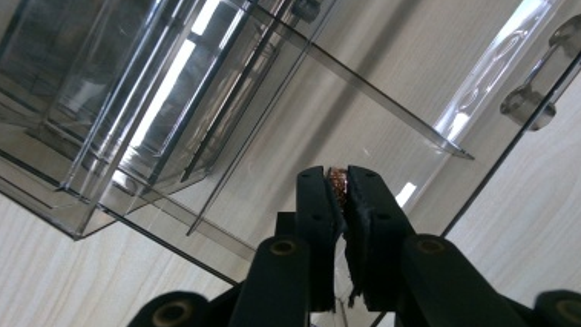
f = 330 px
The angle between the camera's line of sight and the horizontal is 81 degrees.
